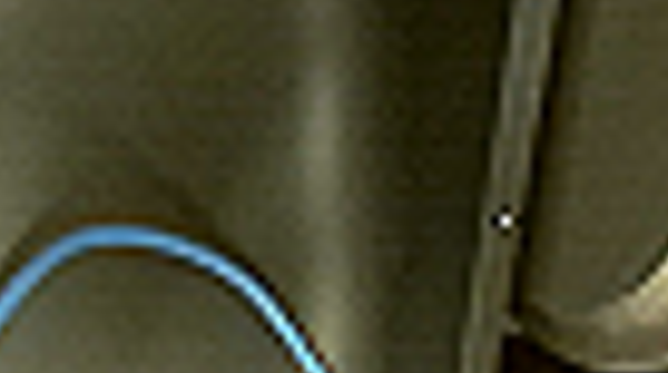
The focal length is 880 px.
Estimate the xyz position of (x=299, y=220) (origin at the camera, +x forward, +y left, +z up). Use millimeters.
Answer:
(222, 9, -9)

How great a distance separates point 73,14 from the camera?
193 millimetres

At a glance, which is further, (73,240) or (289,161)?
(289,161)

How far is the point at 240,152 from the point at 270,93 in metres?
0.015

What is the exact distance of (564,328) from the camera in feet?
0.702

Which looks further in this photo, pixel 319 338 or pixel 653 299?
pixel 319 338

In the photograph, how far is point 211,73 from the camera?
207mm

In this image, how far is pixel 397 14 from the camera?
21.3 cm

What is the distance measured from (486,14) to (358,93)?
3.4cm

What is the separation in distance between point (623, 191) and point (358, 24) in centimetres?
7.1

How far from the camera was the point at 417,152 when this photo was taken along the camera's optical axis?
22.0 centimetres

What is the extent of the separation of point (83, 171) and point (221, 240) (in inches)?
1.47

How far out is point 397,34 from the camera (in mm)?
214

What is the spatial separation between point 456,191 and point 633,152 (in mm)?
45

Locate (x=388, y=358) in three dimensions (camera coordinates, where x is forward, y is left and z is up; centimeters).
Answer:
(23.7, -1.5, -4.7)

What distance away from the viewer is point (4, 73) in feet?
0.622

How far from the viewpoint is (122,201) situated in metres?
0.205

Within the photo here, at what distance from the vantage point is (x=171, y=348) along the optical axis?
0.707 ft

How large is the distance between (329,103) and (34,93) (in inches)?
2.71

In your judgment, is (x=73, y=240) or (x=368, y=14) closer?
(x=73, y=240)

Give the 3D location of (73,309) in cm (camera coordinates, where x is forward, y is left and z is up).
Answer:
(20.3, 6.2, -2.9)
